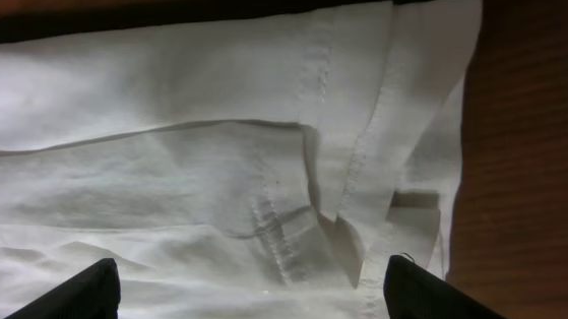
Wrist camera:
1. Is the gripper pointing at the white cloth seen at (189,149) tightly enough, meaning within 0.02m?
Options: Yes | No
No
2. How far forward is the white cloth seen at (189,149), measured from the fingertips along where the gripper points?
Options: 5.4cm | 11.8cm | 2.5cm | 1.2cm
2.5cm
